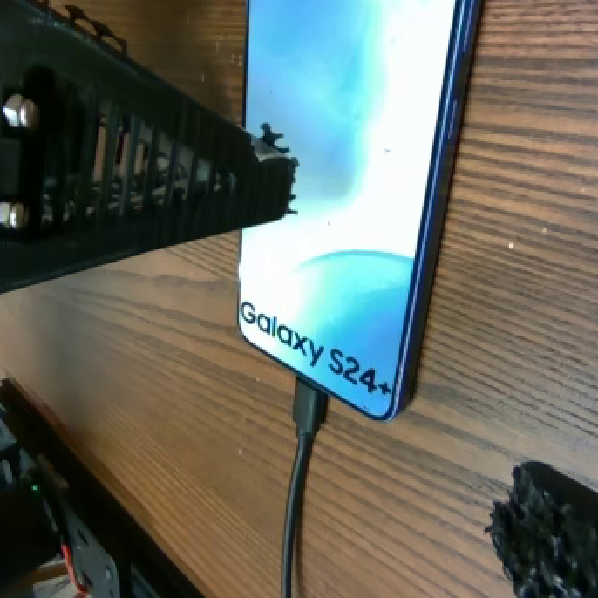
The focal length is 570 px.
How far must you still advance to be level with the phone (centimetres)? 9.5
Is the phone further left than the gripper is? No.
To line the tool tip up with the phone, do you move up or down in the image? up
